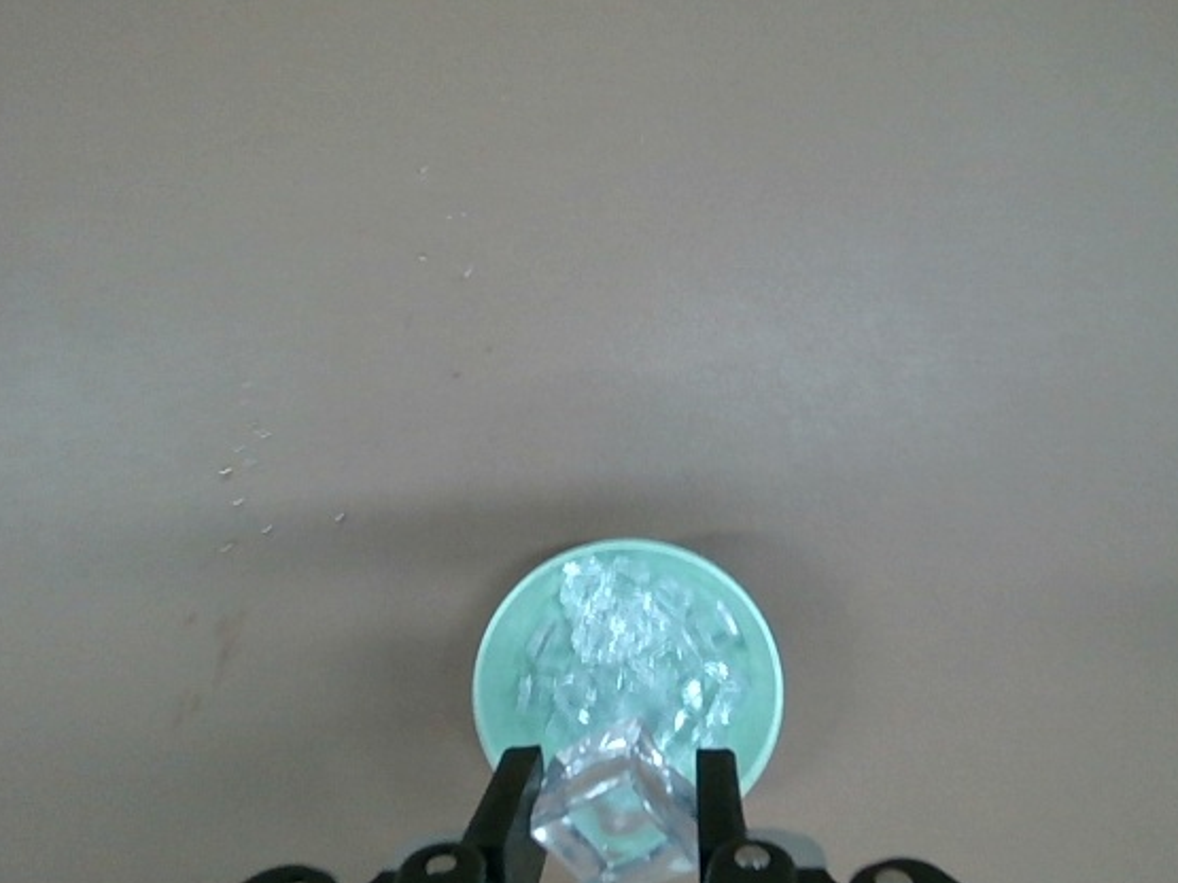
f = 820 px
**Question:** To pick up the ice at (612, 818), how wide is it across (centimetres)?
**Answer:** around 3.1 cm

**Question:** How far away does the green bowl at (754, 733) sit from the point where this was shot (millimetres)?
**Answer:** around 370 mm

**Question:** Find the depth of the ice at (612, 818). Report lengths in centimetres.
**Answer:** around 18.1 cm

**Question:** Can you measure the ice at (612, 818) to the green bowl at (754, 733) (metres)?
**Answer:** around 0.199 m

